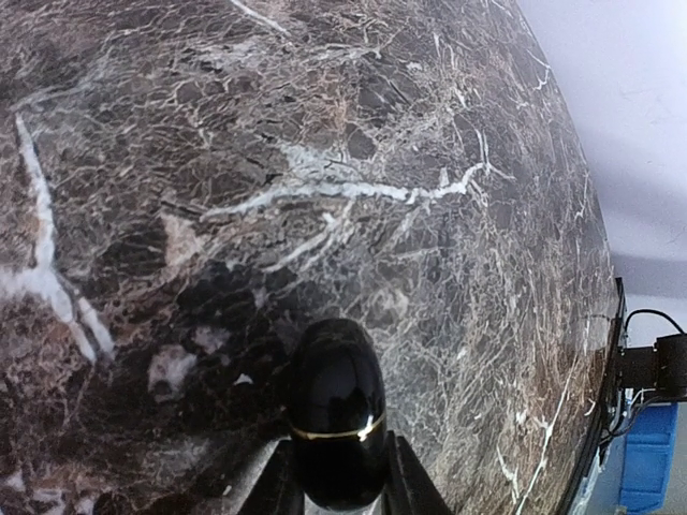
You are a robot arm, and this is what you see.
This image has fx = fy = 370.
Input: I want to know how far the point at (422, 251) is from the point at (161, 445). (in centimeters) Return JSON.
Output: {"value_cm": 12.9}
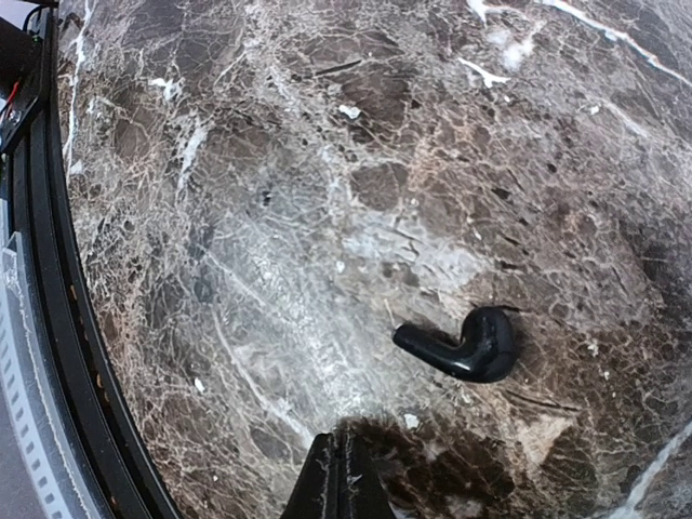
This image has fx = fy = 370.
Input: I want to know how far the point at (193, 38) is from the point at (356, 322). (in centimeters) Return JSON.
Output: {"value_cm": 15.7}
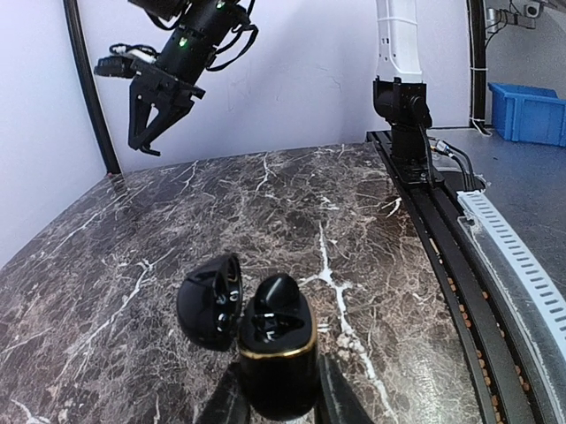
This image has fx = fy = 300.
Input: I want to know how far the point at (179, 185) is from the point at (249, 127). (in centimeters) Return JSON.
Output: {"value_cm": 24.4}
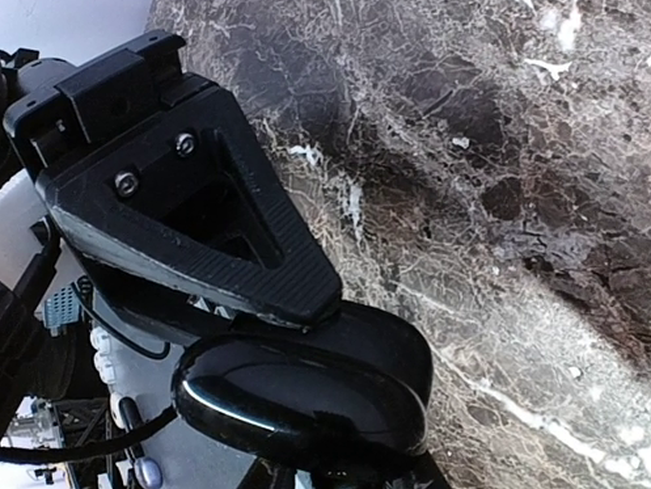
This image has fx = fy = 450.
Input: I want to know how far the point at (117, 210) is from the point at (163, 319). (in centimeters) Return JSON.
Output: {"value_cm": 4.1}
